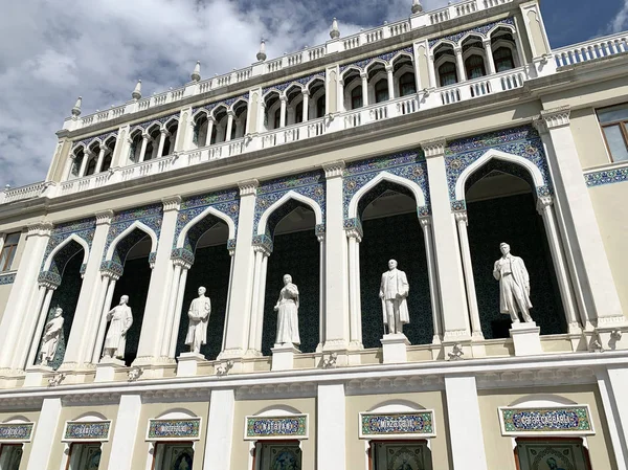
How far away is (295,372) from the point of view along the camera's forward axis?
1052cm

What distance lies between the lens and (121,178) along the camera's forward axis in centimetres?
1581

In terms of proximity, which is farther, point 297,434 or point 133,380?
point 133,380

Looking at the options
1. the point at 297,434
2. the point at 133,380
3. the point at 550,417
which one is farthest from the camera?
the point at 133,380

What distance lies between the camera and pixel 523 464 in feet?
28.4

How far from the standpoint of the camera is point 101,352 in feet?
45.9

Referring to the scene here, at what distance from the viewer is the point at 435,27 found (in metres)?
13.6

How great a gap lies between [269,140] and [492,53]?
6.57 m

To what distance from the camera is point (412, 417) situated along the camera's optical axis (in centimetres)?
943

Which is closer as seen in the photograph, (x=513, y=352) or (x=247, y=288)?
(x=513, y=352)

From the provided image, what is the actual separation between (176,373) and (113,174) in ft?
24.3

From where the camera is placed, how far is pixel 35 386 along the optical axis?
1334 cm

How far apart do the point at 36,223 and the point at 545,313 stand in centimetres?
1556

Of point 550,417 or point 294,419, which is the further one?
point 294,419

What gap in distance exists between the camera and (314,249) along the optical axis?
49.9ft

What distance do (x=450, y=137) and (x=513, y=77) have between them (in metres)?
2.14

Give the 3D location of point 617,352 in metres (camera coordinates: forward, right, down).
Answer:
(8.39, 5.23, 2.02)

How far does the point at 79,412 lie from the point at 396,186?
9934mm

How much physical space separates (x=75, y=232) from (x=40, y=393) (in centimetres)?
507

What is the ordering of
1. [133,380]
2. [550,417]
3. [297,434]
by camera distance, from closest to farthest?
1. [550,417]
2. [297,434]
3. [133,380]

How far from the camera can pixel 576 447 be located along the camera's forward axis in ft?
27.6

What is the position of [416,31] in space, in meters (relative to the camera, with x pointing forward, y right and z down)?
(13.78, 2.89, -5.76)

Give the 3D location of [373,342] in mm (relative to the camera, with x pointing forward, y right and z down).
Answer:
(13047, 1588, 2895)
